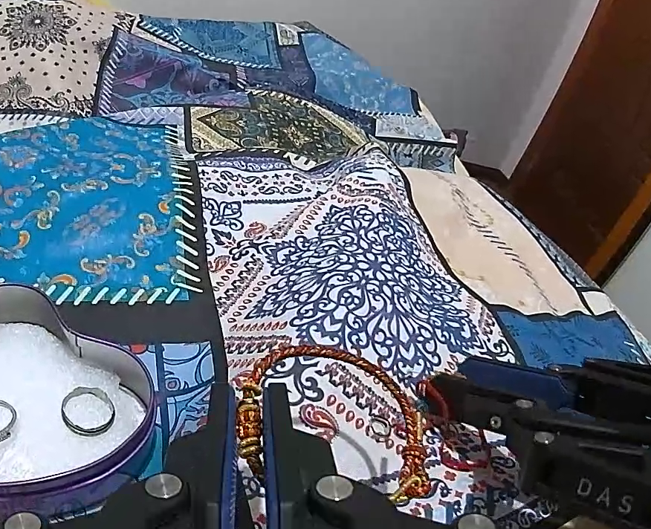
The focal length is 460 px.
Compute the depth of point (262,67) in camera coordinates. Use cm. Point (262,67) is at a depth of 71.0 cm.
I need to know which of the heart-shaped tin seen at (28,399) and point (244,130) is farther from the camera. Comparing how far the heart-shaped tin seen at (28,399) and point (244,130) are from the camera, the farther is point (244,130).
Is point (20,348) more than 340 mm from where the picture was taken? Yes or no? No.
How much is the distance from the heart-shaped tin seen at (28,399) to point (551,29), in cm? The straight-line distance between the heart-shaped tin seen at (28,399) and point (551,29) is 233.7 cm.
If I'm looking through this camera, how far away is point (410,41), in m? From the viewpoint of this photo, point (410,41) is 1.622 m away.
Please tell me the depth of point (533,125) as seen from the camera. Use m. Along the camera's viewing axis, point (533,125) is 2.100 m out.
